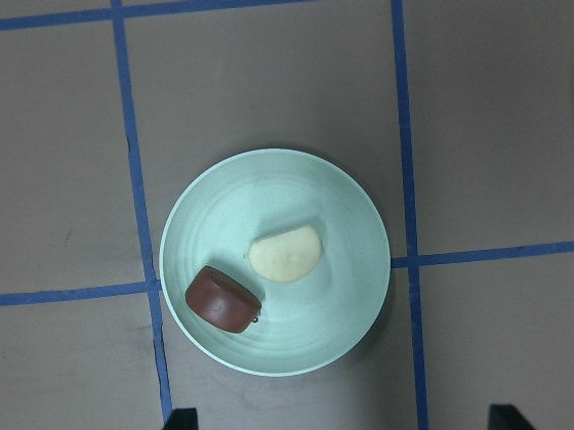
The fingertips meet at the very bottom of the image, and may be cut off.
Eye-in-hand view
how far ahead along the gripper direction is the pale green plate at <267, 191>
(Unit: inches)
10.8 in
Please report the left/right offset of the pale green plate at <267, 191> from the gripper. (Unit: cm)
4.5 cm left
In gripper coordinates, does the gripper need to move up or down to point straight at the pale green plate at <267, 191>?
up
